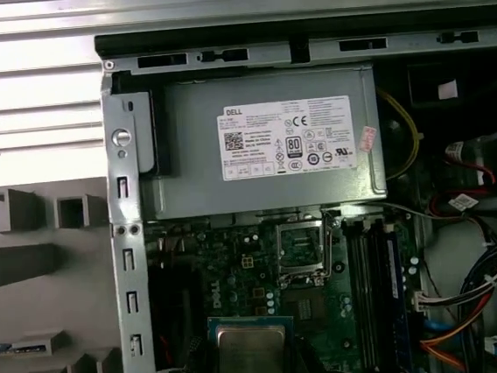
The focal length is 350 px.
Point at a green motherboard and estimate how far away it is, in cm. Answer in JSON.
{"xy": [241, 262], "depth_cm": 33.7}
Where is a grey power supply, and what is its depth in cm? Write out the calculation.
Position in the image: (258, 149)
Edge pixels: (138, 151), (377, 130)
Size in the image = √((377 - 138)² + (151 - 130)²) = 240 px
True size ≈ 13.6 cm
Depth = focal length × true size / size in the image = 350 × 13.6 / 240 = 19.8 cm
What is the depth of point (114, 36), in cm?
18.3
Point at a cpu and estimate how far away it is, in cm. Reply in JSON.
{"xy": [251, 360], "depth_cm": 14.5}
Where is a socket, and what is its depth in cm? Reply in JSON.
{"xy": [302, 249], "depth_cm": 33.9}
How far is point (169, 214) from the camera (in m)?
0.20
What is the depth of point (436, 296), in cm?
35.0
